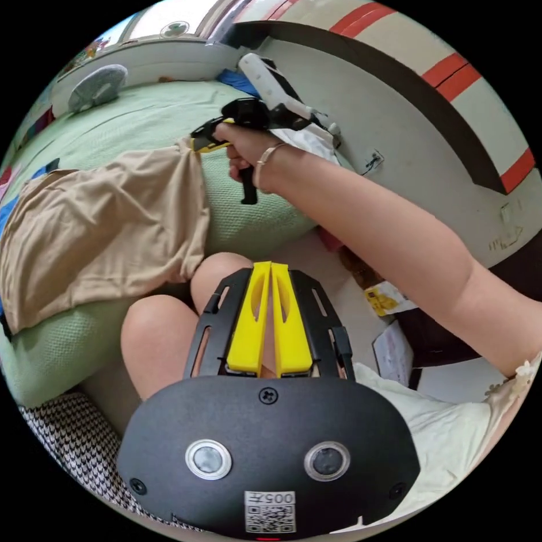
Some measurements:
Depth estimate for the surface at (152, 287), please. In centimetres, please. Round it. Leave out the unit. 22
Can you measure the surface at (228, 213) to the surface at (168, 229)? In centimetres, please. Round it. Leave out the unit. 13
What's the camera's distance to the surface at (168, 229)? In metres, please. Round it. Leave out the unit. 0.24
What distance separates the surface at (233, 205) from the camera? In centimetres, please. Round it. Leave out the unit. 32
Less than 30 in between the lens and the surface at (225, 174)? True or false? true
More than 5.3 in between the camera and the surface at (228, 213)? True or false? true
